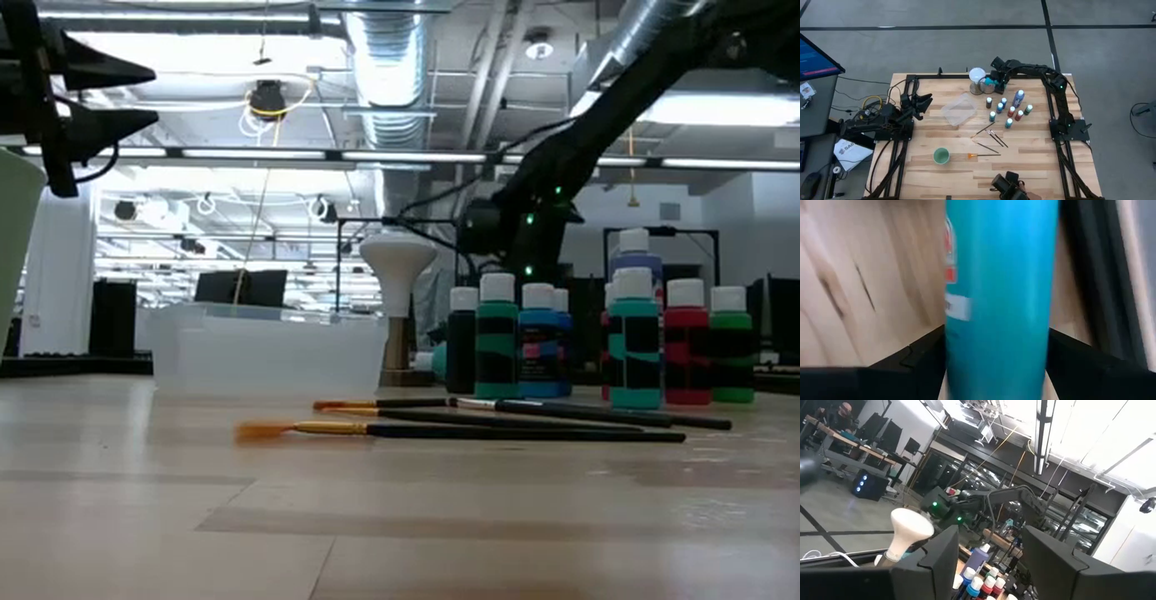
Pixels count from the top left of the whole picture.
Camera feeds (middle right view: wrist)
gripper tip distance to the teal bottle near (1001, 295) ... 5 centimetres
